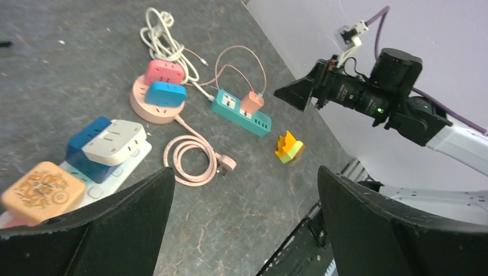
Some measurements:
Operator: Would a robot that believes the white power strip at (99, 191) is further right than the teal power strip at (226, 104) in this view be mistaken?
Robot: yes
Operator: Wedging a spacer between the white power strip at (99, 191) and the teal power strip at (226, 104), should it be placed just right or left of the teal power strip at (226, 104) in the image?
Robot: left
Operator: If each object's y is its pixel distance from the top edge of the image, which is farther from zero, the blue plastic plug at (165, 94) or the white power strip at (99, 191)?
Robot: the white power strip
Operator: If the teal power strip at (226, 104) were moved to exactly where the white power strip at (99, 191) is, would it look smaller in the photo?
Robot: no
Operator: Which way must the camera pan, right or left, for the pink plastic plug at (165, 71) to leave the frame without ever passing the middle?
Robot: right
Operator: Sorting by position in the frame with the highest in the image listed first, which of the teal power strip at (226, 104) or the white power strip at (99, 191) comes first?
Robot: the teal power strip
